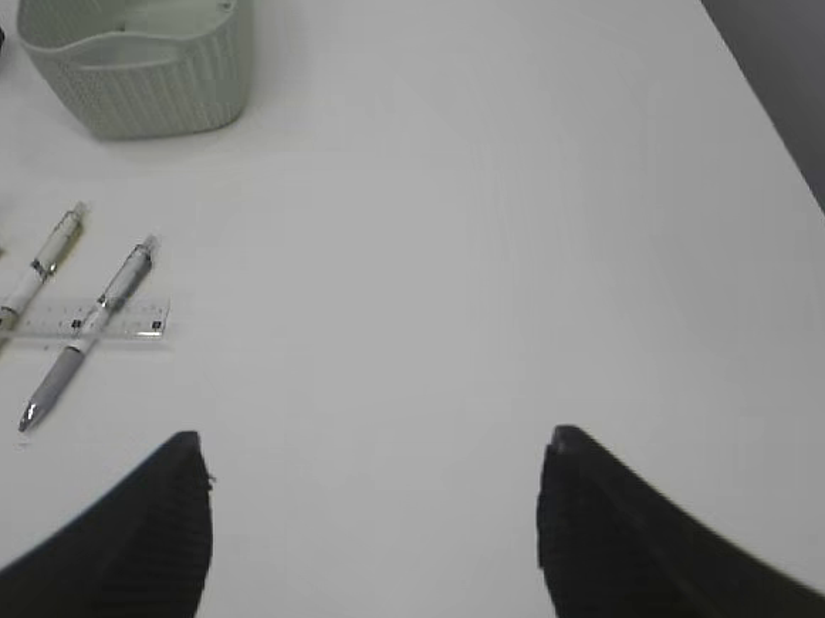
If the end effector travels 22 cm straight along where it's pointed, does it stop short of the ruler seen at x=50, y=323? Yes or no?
Yes.
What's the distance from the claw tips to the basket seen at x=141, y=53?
It measures 42.6 cm.
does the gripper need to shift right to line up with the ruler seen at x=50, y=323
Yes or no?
No.
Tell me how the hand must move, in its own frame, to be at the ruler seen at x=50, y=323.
It's 19.3 cm left, 11.8 cm down and 29.5 cm forward.
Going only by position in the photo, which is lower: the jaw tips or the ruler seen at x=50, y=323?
The jaw tips are lower in the photo.
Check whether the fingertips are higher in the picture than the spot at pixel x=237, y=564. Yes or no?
Yes.
